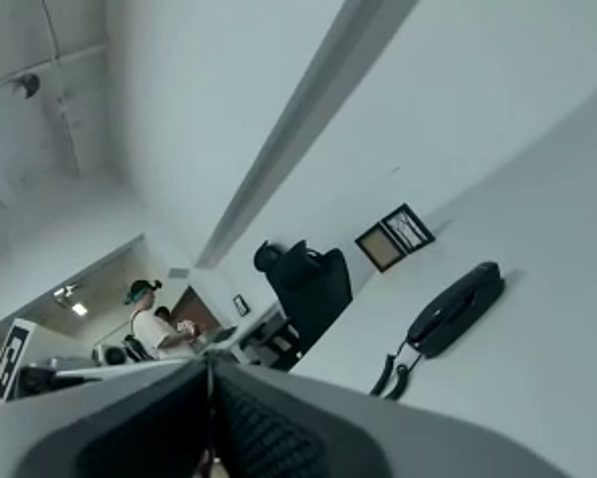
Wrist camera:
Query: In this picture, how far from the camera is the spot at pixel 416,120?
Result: 40.0 in
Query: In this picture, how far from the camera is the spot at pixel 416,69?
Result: 35.9 in
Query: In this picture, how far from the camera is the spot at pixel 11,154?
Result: 71.7 in
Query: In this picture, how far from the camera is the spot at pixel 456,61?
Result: 32.5 in
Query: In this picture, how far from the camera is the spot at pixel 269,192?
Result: 67.5 in
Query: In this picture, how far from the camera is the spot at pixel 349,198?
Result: 55.1 in
